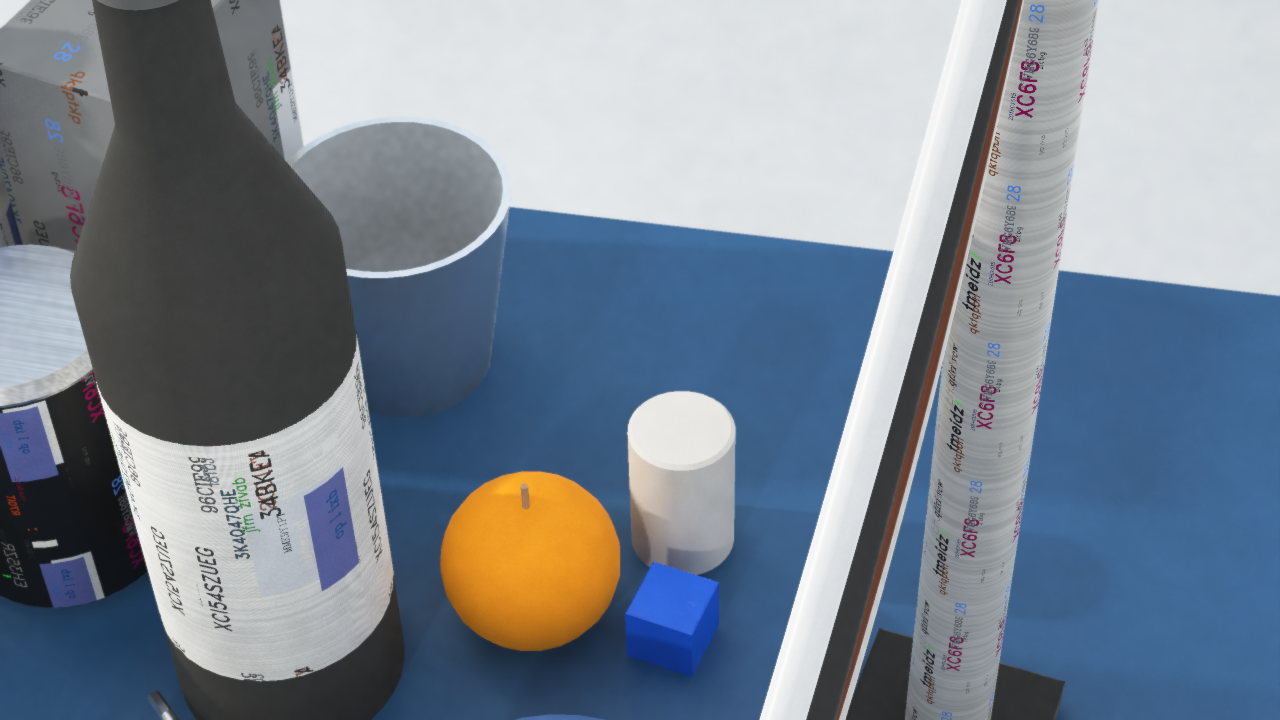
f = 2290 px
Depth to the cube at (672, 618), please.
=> 75.5 cm
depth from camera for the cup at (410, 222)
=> 86.8 cm
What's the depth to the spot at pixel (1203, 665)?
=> 76.7 cm
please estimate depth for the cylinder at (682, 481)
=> 76.0 cm
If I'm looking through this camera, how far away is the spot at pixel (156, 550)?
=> 69.1 cm
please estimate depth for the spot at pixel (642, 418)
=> 77.1 cm
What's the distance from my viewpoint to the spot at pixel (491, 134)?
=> 232.7 cm
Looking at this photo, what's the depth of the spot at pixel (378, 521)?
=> 71.6 cm
